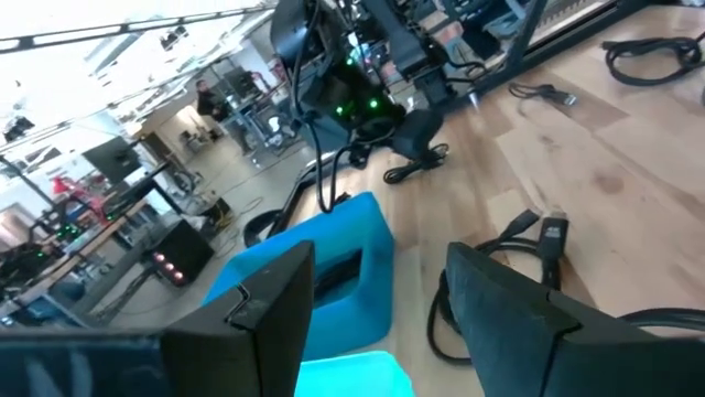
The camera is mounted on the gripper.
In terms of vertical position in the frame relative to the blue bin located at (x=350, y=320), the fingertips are further up.
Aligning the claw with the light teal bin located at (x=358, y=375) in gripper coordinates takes 0.8 cm left and 14.2 cm down.
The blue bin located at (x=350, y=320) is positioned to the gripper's left.
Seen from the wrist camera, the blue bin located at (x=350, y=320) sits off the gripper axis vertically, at 15.2 cm down.
